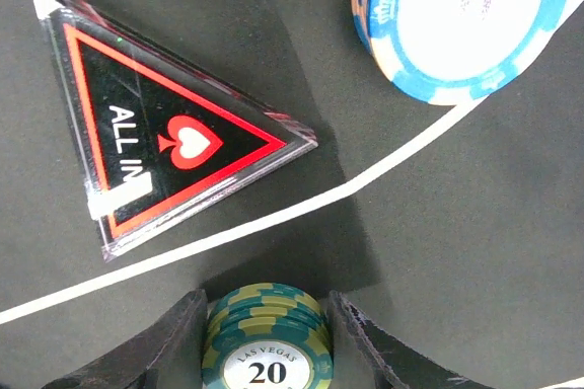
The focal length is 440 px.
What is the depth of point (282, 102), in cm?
11.5
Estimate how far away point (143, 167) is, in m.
0.116
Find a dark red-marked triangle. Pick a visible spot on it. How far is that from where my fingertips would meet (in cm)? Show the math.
Where the fingertips would meet: at (267, 327), depth ≈ 14.8 cm
Dark red-marked triangle: at (179, 141), depth ≈ 11.2 cm
Forward = object depth - fingertip depth = 11.2 - 14.8 = -3.6 cm
Right of the fingertips ≈ -2.2 cm
Down from the fingertips ≈ -5.4 cm
Straight-line distance = √(forward² + right² + down²) = √((-3.6)² + (-2.2)² + (-5.4)²) = 6.9 cm
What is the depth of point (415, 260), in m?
0.150
